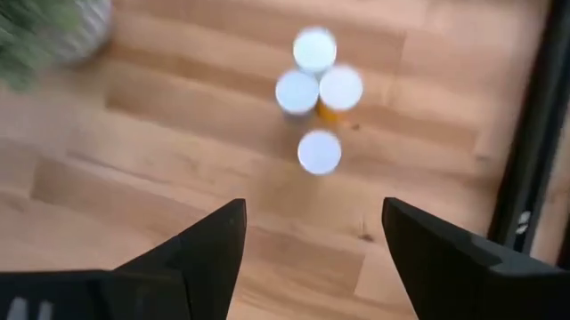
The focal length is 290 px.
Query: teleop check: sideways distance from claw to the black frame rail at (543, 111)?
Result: 0.182 meters to the right
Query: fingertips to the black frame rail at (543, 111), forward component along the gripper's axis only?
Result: 0.121 meters
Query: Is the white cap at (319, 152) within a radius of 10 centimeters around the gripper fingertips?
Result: Yes
